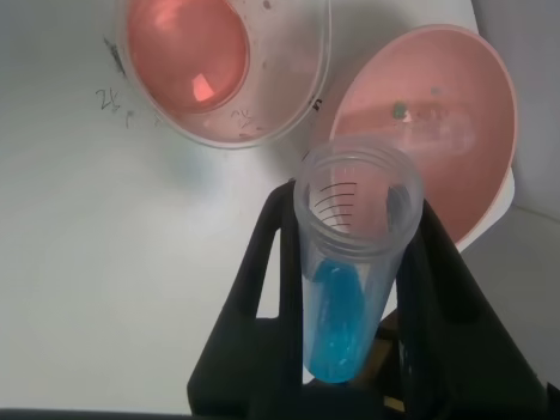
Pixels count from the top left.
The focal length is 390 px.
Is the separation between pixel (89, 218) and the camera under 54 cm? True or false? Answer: true
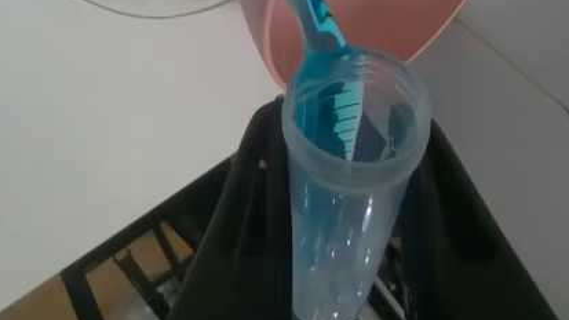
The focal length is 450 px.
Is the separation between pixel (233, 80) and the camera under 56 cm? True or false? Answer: true
